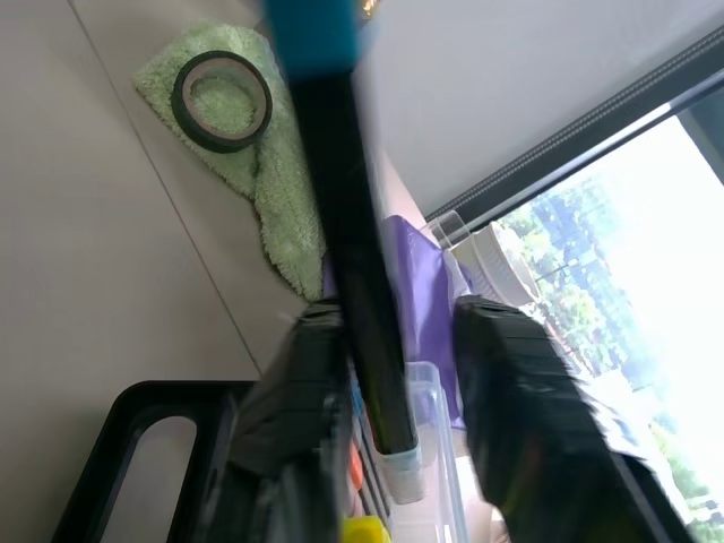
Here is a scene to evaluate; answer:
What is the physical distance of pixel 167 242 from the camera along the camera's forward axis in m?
0.198

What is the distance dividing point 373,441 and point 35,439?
0.302 ft

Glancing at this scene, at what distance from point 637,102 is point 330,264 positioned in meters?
0.797

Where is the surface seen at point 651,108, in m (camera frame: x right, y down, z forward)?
(0.447, -0.252, 0.677)

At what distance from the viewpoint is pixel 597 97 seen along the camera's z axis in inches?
27.14

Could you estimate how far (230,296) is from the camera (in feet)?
0.696

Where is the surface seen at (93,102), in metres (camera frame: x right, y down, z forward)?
(-0.122, -0.078, 0.202)

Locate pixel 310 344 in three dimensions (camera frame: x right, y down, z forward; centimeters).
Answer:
(-0.8, 1.3, 7.8)

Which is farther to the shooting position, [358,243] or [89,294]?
[89,294]

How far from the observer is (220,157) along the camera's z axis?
0.243m

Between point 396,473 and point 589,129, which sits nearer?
point 396,473

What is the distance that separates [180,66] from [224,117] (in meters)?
0.034

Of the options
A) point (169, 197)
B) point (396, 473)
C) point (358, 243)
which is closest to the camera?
point (358, 243)

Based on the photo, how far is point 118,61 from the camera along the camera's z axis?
229mm

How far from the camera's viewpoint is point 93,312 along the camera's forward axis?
0.151 metres

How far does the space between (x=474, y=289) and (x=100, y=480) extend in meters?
0.260

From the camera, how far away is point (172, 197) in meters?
0.214

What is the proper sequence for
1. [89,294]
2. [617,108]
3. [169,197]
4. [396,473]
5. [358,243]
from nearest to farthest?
[358,243] → [396,473] → [89,294] → [169,197] → [617,108]

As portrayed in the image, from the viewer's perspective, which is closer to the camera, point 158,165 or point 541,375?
point 541,375

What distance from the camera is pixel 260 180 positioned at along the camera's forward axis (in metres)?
0.252

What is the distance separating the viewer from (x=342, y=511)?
7.4 cm

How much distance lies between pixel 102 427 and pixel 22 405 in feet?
0.070

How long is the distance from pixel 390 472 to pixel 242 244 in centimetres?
16.4
